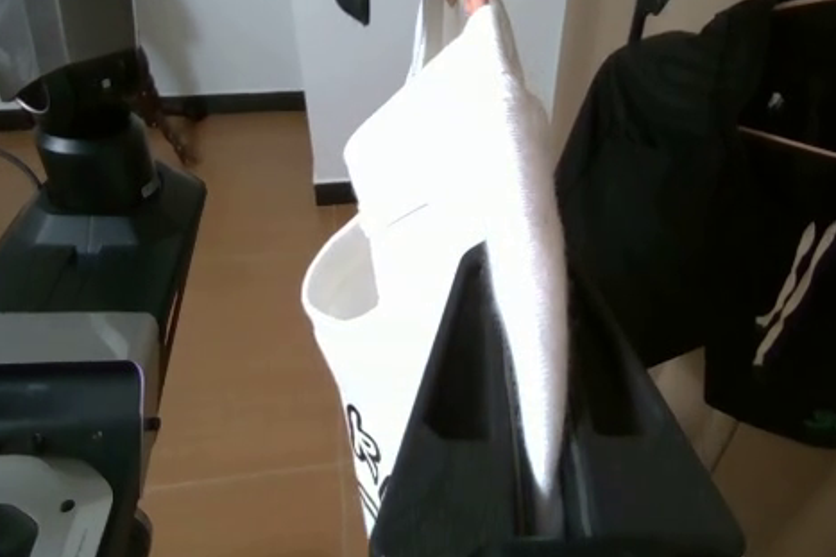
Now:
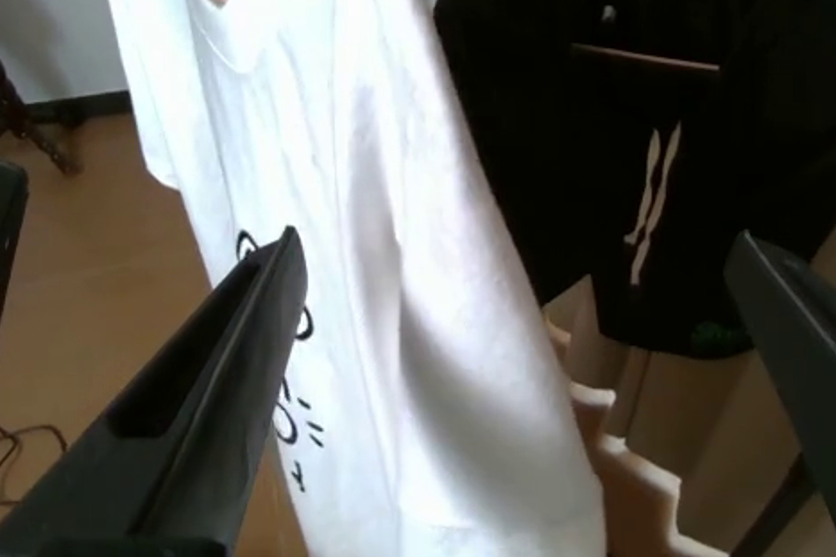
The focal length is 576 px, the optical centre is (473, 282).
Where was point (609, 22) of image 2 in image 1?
[776, 109]
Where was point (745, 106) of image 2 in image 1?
out of view
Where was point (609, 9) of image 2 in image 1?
[777, 97]
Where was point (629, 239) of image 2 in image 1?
[761, 320]
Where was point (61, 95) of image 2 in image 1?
[191, 91]
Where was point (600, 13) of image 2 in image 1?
[768, 99]
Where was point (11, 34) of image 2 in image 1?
[158, 33]
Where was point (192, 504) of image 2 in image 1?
on the gripper
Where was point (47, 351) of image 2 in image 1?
hidden
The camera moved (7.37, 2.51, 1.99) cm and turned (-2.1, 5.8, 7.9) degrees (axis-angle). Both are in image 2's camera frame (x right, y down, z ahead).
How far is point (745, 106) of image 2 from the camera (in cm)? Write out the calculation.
Same point in image 1: out of view, so can't triangulate
Estimated depth ~ 47.8 cm
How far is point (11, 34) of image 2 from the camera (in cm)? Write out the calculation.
Same point in image 1: (158, 33)
Lens distortion: too large to triangulate
Estimated depth ~ 188.2 cm
